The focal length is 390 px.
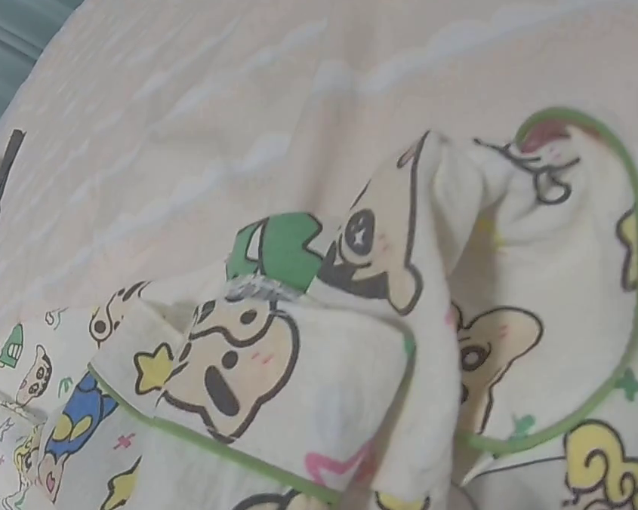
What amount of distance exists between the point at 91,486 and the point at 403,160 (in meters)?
0.136

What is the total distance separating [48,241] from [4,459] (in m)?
0.216

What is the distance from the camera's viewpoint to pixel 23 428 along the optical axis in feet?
0.616

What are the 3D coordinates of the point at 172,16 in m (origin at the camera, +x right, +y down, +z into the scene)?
(-0.129, -0.254, 0.376)

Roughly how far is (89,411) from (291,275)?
0.319 ft

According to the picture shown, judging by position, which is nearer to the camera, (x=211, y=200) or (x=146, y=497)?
(x=146, y=497)

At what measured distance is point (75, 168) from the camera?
1.160 ft

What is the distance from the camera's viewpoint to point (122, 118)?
0.331 meters

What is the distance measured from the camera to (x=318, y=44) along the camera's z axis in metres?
0.210

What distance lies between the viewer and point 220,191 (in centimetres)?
20.3

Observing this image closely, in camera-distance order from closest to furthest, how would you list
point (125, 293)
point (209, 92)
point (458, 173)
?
1. point (458, 173)
2. point (125, 293)
3. point (209, 92)

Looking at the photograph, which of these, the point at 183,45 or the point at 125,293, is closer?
the point at 125,293

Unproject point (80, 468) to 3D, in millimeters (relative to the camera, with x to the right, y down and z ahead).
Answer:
(-82, 73, 105)

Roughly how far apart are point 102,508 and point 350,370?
0.281 feet

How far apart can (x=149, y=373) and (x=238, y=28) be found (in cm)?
24.4

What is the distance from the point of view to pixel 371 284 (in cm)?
9.3

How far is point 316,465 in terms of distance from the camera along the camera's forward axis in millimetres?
71

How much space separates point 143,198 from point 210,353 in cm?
18.1

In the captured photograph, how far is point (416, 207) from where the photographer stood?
0.096m

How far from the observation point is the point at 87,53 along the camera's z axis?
0.593 metres

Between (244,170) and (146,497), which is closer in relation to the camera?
(146,497)

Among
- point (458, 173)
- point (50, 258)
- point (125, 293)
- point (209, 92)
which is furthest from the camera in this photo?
point (50, 258)

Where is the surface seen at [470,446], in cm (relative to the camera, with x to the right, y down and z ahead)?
(4.1, 4.5, 9.4)
